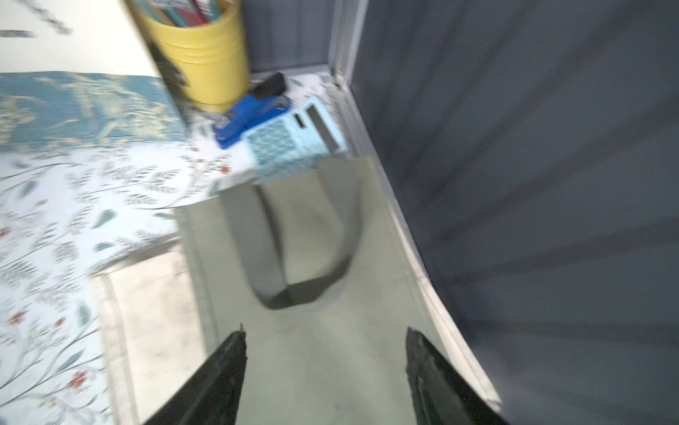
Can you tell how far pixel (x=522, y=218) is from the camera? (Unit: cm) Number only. 23.8
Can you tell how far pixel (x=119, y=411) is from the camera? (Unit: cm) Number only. 26.3
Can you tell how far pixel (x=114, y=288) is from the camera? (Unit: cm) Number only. 28.7
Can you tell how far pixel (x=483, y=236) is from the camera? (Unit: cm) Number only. 28.7
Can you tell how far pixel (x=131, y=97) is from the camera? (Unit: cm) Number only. 35.2
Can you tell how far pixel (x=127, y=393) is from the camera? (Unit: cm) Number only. 26.6
